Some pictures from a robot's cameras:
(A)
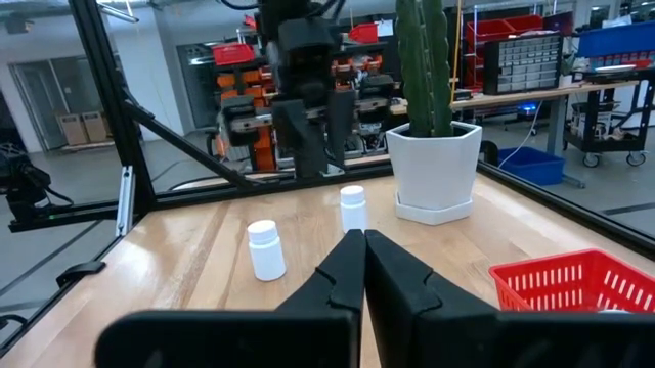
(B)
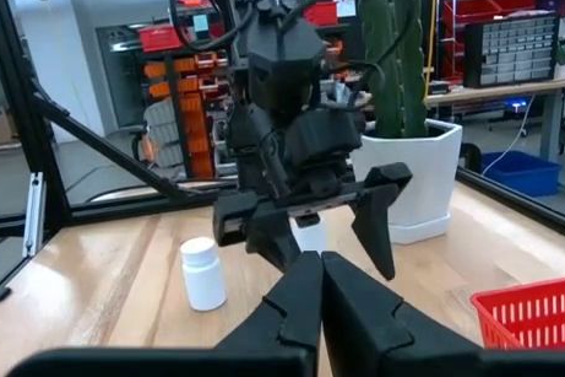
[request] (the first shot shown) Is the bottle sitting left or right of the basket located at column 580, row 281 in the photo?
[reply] left
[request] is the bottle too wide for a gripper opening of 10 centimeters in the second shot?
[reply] no
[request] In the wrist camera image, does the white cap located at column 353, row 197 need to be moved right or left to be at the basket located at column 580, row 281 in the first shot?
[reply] right
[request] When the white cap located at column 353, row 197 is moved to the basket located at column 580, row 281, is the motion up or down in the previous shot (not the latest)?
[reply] down
